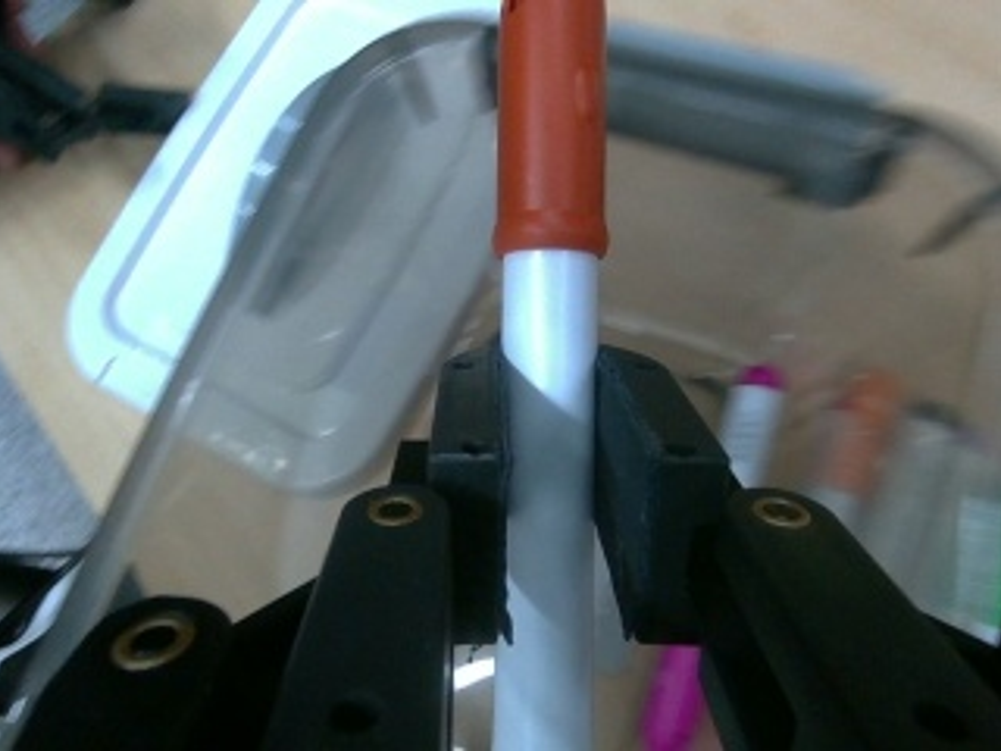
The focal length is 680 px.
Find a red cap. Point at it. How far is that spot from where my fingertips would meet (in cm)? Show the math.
Where the fingertips would meet: pixel (534, 414), depth ≈ 11.2 cm
Red cap: pixel (548, 126), depth ≈ 10.1 cm
Ahead = object depth − fingertip depth = 10.1 − 11.2 = -1.1 cm
Right of the fingertips ≈ 0.1 cm
Down from the fingertips ≈ -4.3 cm
Straight-line distance = √(ahead² + right² + down²) = √((-1.1)² + 0.1² + (-4.3)²) = 4.4 cm
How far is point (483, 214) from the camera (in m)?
0.29
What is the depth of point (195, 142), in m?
0.32
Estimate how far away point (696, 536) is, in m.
0.07
